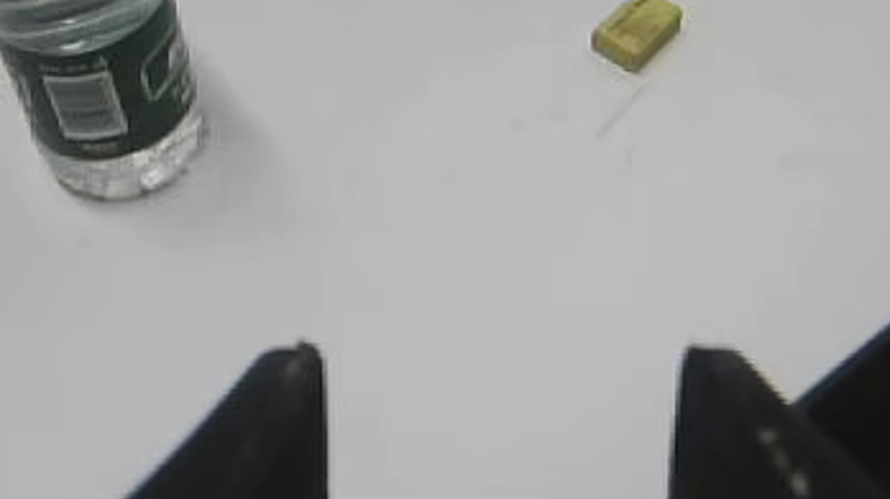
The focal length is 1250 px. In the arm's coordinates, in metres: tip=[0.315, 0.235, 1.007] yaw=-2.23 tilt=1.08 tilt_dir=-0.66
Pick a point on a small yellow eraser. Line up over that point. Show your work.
Small yellow eraser: pixel (640, 24)
Going straight down, the gripper lands: below the image
Error right in the image ≈ 0.064 m
Error up in the image ≈ 0.287 m
Image right, in the arm's axes = (cos(yaw), sin(yaw)) = (cos(-2.23), sin(-2.23)) = (-0.612, -0.790)
Image up, in the arm's axes = (-sin(yaw), cos(yaw)) = (0.790, -0.612)
Move = error right · image right + error up · image up = 0.064 · (-0.612, -0.790) + 0.287 · (0.790, -0.612) = (0.188, -0.226) m
Target = tip + move = (0.315, 0.235) + (0.188, -0.226) = (0.503, 0.009) m
Length of the move = √(0.188² + (-0.226)²) = 0.294 m
Already lined up (within 0.02 m)? 0.294 ≥ 0.02, so no
